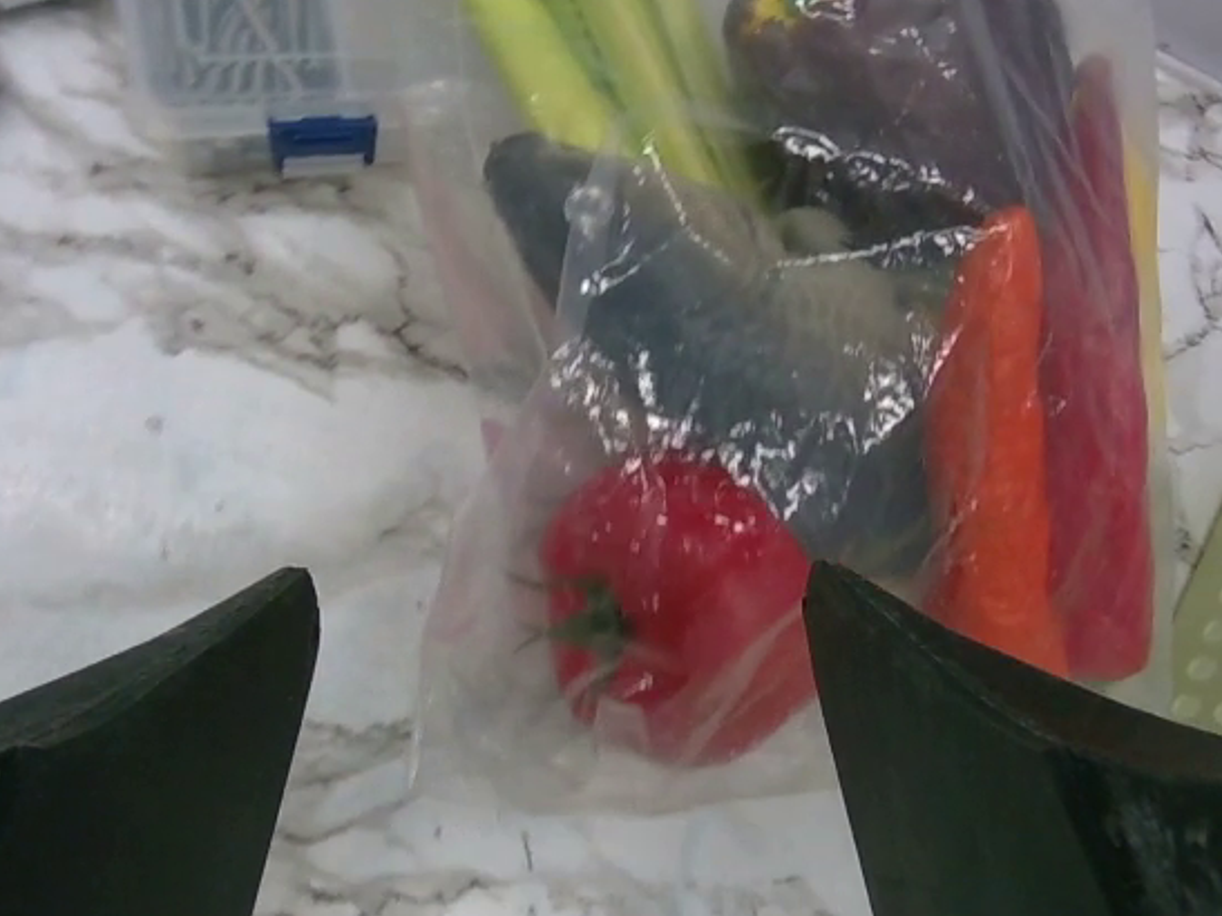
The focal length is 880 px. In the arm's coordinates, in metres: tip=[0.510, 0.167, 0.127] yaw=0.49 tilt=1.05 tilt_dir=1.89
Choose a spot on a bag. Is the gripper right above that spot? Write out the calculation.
Bag: at (794, 208)
Going straight down, the gripper lands at: (470, 599)
Offset right in the picture ~ 0.054 m
Offset up in the picture ~ 0.079 m
Picture right, in the arm's axes = (cos(yaw), sin(yaw)) = (cos(0.49), sin(0.49)) = (0.882, 0.471)
Picture up, in the arm's axes = (-sin(yaw), cos(yaw)) = (-0.471, 0.882)
Move = offset right * picture right + offset up * picture up = 0.054 * (0.882, 0.471) + 0.079 * (-0.471, 0.882) = (0.010, 0.095) m
Goal = tip + move = (0.510, 0.167) + (0.010, 0.095) = (0.520, 0.262) m
Length of the move = sqrt(0.010**2 + 0.095**2) = 0.096 m
Lined up (within 0.02 m)? 0.096 >= 0.02, so no
